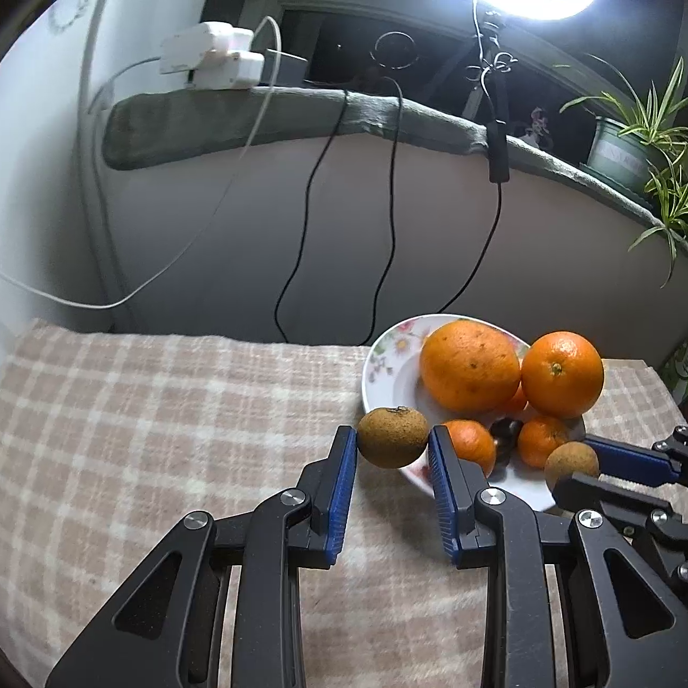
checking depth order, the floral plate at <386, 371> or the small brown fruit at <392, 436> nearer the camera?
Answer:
the small brown fruit
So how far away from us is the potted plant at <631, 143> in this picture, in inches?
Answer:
about 12.5 in
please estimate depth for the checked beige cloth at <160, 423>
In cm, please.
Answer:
about 17.5 cm
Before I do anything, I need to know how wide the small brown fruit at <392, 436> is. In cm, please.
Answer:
about 2.5 cm
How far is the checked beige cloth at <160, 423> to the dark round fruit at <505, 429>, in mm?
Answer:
about 241 mm
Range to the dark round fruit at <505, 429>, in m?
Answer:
about 0.218 m
